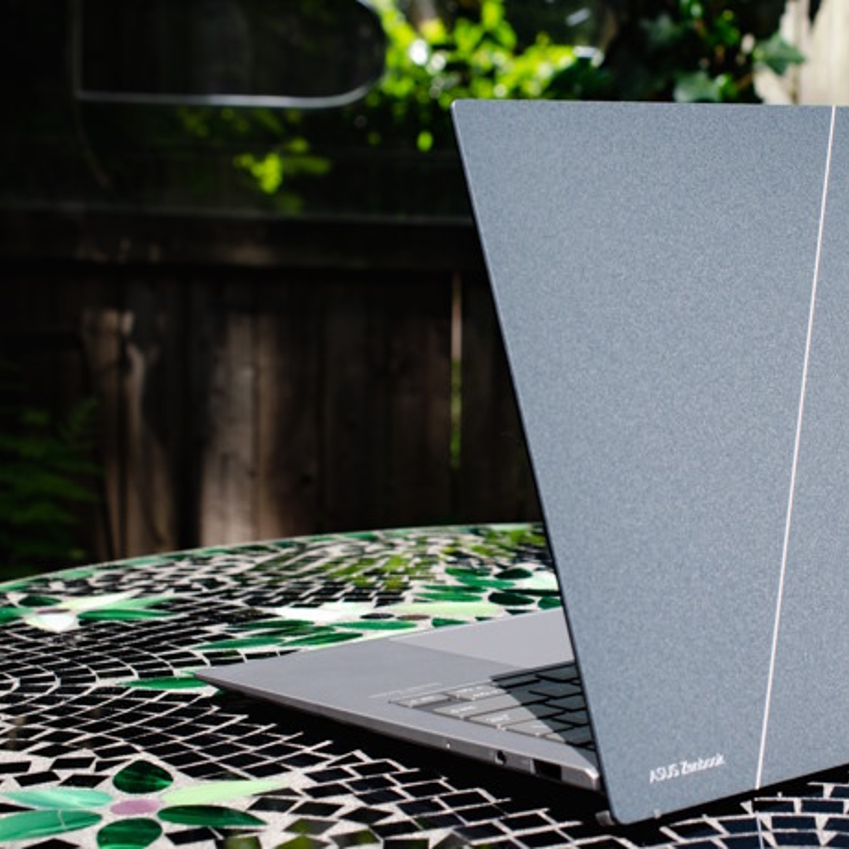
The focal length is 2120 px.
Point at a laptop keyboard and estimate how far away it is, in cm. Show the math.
Position in the image: (518, 704)
Opposite edges: (391, 700), (584, 708)
Apparent span = √((584 − 391)² + (708 − 700)²) = 193 px
Real span ≈ 6.0 cm
Distance from the camera = focal length × real span / apparent span = 2120 × 6.0 / 193 = 65.9 cm
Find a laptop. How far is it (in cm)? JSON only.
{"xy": [789, 455], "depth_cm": 65.7}
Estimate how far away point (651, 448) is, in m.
0.630
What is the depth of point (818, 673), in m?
0.633
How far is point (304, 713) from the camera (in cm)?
68.8
